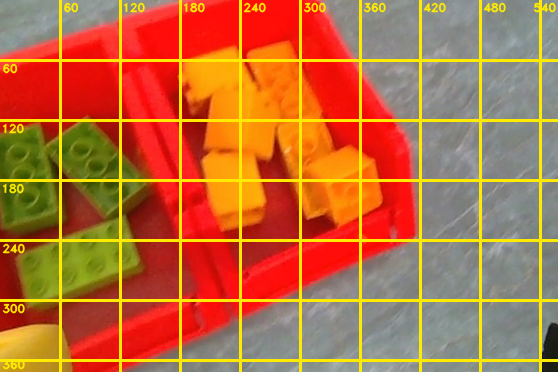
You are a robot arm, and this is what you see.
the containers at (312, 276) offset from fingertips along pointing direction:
15cm
